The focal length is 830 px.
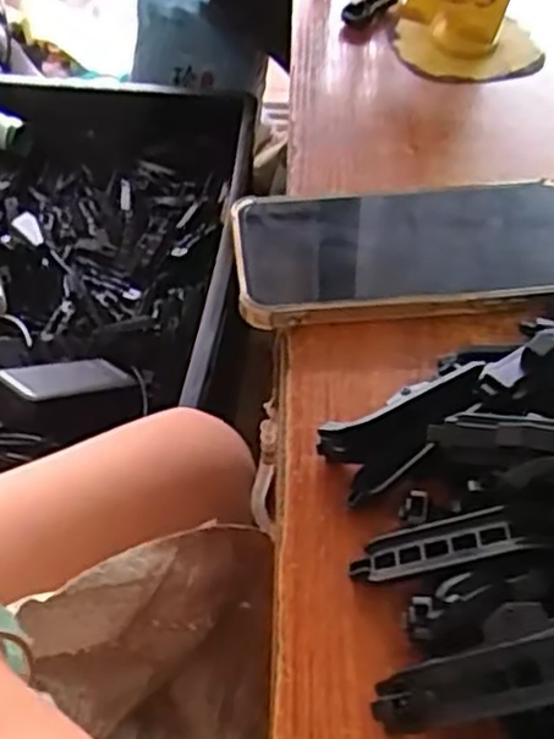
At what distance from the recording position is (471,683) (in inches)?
9.57

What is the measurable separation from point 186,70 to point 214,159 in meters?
0.167

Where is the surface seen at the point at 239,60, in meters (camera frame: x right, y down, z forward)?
(-0.051, -0.407, 1.126)

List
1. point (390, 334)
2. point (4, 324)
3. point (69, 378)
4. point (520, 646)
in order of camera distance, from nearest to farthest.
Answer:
1. point (520, 646)
2. point (390, 334)
3. point (69, 378)
4. point (4, 324)

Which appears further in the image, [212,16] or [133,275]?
[212,16]

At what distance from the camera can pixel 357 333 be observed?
1.217 feet

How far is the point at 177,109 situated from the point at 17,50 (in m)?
0.364

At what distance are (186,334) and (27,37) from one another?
75.2cm

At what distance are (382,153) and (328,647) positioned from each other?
0.290 m

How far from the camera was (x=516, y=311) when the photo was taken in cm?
37.8

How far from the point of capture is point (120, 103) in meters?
1.060

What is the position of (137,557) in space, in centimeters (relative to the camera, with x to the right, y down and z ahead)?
(-5.4, 7.3, 31.8)

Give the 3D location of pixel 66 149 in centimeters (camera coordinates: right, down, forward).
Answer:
(-26.7, -27.7, 106.6)

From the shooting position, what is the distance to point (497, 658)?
0.800ft

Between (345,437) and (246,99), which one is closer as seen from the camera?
(345,437)

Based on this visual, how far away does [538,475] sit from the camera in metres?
0.272

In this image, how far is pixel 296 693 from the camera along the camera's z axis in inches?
10.26

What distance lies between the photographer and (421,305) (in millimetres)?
372

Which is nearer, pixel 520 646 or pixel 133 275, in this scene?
pixel 520 646

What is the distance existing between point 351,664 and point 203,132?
89.6cm

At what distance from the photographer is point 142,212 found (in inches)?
38.93

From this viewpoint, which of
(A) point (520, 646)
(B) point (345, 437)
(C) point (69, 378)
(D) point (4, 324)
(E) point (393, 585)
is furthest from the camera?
(D) point (4, 324)

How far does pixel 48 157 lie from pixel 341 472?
848 mm
